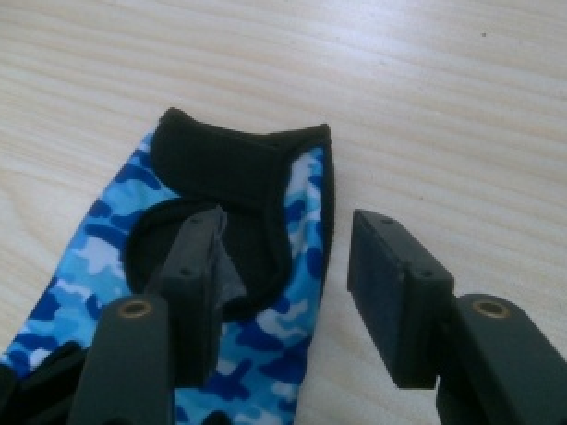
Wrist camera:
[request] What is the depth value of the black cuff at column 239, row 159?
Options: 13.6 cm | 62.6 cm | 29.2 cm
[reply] 13.6 cm
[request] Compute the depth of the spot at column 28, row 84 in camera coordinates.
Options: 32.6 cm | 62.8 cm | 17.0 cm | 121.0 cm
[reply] 17.0 cm
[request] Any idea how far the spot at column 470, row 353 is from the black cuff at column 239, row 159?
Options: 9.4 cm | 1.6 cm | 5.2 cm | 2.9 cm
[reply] 9.4 cm
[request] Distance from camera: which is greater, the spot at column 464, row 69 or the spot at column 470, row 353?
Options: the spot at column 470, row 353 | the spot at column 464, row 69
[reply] the spot at column 464, row 69
